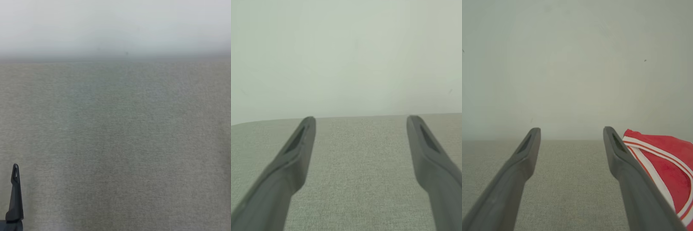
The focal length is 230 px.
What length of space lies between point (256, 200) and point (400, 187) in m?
0.236

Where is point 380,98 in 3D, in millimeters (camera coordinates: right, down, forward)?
(98, -49, 634)

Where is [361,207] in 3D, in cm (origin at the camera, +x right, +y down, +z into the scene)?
(1.8, 10.6, 25.4)

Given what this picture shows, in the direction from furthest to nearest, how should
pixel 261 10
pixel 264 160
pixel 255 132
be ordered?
1. pixel 261 10
2. pixel 255 132
3. pixel 264 160

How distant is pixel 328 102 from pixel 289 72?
136mm

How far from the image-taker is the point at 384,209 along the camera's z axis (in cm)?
24.8

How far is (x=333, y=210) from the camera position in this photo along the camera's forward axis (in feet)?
0.831

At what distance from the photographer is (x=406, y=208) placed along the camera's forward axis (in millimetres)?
246

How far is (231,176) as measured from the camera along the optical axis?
0.333m

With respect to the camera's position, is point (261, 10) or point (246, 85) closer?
point (261, 10)

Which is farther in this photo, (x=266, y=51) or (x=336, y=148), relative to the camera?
(x=266, y=51)

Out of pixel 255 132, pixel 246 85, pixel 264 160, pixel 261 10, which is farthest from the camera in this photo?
pixel 246 85

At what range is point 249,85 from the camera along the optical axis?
633mm

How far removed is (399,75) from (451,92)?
0.161 metres

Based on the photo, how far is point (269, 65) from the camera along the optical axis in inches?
24.04

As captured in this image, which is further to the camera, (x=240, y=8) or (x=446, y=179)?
(x=240, y=8)

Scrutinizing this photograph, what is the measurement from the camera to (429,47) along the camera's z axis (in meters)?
0.576

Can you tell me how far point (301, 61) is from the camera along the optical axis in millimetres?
602

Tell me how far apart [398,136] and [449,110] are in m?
0.339

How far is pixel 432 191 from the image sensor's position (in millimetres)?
79

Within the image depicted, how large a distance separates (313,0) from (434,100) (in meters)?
0.419

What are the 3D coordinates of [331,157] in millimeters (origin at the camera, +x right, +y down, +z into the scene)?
(-22, 65, 341)

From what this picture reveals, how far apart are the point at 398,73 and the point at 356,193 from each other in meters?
0.416
